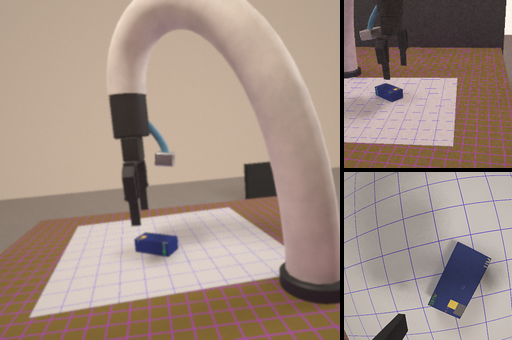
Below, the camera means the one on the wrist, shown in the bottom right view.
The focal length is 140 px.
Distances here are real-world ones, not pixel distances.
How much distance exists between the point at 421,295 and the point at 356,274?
107mm

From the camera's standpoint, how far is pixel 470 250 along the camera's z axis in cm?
13.0

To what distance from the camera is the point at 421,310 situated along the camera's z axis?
0.556 ft

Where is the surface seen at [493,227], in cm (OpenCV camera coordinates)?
(7.8, -3.6, 15.0)

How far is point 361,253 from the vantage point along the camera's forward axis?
18.5 centimetres

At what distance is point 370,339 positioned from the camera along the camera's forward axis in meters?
0.190

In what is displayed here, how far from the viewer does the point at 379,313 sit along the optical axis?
0.183 meters

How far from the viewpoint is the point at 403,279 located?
17.3cm

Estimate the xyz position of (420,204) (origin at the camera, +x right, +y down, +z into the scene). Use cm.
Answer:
(-1.1, -6.6, 16.7)

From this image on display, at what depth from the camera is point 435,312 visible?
166 millimetres

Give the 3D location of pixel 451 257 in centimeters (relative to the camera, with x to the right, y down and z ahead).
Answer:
(2.3, 0.2, 13.4)

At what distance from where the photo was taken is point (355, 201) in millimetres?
188

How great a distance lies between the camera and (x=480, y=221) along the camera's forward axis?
0.503 feet
